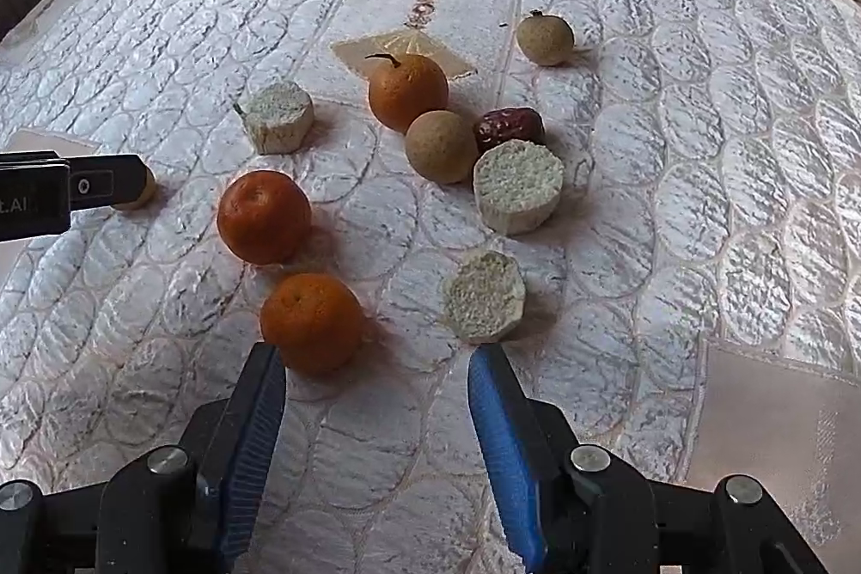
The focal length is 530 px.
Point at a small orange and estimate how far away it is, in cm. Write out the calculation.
Pixel: (313, 318)
Edges: (280, 282), (346, 362)
Apparent size = sqrt((346 - 280)^2 + (362 - 282)^2) = 104 px
Actual size: about 3.2 cm
Distance from the camera = focal length * actual size / apparent size = 530 * 3.2 / 104 = 16.3 cm
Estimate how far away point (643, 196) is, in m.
0.179
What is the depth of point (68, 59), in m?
0.337
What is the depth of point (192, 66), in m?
0.282
